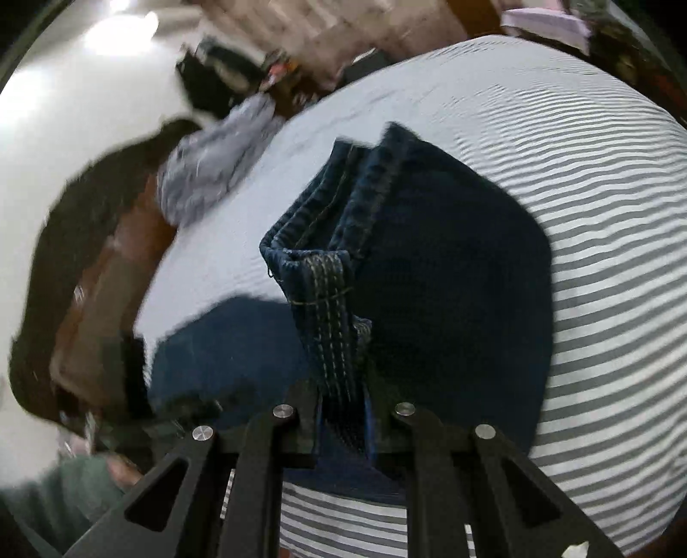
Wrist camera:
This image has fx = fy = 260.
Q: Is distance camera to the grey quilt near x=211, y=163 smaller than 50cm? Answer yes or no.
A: No.
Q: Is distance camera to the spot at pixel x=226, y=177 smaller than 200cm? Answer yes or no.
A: Yes.
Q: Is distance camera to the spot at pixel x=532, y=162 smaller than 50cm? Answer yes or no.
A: Yes.
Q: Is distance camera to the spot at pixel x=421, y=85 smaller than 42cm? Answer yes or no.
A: No.
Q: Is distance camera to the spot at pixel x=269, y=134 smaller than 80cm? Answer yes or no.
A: No.
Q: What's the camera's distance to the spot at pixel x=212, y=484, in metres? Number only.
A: 0.051
